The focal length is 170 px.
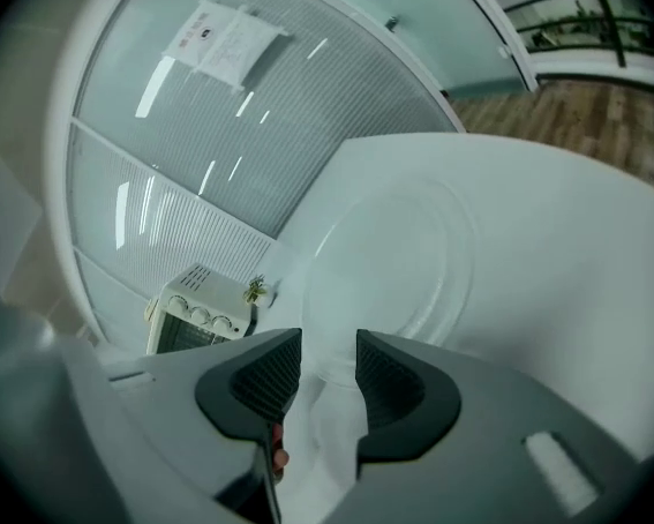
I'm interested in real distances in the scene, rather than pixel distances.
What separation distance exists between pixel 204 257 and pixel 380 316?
1.05 metres

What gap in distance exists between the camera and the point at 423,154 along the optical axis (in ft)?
0.59

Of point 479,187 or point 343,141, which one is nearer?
point 479,187

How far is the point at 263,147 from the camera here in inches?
24.46

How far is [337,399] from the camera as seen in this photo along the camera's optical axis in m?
0.14

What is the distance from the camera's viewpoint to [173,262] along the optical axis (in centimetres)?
87.1

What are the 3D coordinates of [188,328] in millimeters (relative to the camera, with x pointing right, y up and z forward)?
(-581, -290, 606)

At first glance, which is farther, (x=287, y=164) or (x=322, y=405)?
(x=287, y=164)

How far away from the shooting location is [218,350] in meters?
0.07

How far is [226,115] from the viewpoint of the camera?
0.52 meters

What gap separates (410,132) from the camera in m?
0.64

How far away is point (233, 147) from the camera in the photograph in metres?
0.60

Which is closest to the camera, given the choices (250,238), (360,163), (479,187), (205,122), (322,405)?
(479,187)

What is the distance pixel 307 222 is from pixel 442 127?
85.1cm

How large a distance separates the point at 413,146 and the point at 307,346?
0.32 metres

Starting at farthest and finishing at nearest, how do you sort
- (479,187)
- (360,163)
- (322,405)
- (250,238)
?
1. (250,238)
2. (360,163)
3. (322,405)
4. (479,187)

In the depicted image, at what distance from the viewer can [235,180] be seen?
68.3 cm

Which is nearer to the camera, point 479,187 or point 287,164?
point 479,187

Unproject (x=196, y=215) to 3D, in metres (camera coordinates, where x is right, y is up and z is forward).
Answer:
(-0.657, 0.224, 0.737)

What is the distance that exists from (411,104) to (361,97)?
0.24 m

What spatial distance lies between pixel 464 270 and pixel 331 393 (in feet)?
0.51

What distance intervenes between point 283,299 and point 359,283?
0.788 feet

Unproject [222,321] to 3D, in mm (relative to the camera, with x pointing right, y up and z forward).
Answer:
(-271, -158, 405)
